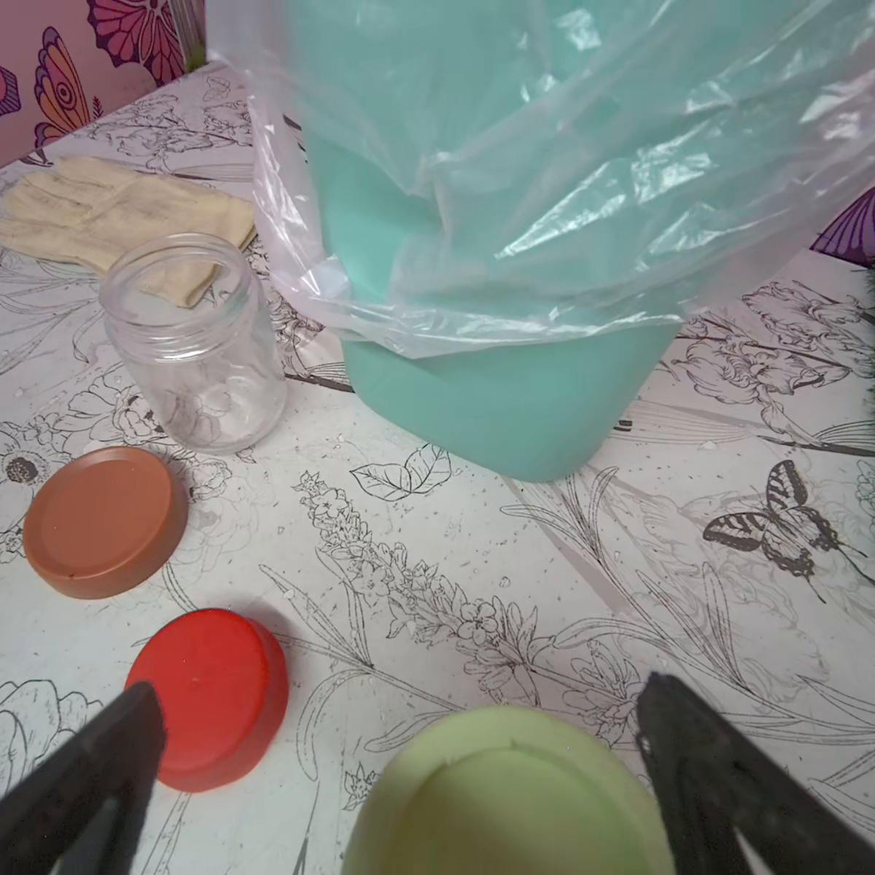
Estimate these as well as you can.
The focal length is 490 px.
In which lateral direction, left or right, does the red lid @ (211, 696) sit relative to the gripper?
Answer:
left
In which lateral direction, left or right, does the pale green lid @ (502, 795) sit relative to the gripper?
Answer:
right
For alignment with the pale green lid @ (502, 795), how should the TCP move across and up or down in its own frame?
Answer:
right: 24 millimeters / down: 39 millimeters
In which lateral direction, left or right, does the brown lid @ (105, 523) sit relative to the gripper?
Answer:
left
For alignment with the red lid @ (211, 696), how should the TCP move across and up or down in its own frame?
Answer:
left: 86 millimeters / down: 109 millimeters
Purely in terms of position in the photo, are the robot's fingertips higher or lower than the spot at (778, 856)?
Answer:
higher
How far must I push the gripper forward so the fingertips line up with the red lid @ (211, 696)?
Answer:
approximately 83 millimeters
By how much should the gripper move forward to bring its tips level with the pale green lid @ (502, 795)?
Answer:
approximately 7 millimeters
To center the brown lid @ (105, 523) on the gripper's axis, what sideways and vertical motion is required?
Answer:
left: 169 millimeters / down: 79 millimeters
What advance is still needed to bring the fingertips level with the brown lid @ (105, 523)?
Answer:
approximately 161 millimeters
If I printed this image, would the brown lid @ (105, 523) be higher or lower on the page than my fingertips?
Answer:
higher
